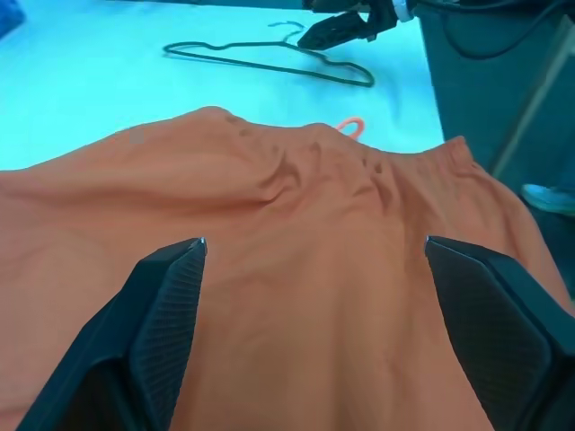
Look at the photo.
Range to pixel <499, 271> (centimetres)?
7.3 cm
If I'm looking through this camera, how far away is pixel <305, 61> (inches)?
17.7 in
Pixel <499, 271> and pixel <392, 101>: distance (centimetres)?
34.0 cm
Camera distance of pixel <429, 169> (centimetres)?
26.7 cm
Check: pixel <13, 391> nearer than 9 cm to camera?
Nope
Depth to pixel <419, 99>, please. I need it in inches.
14.9 in
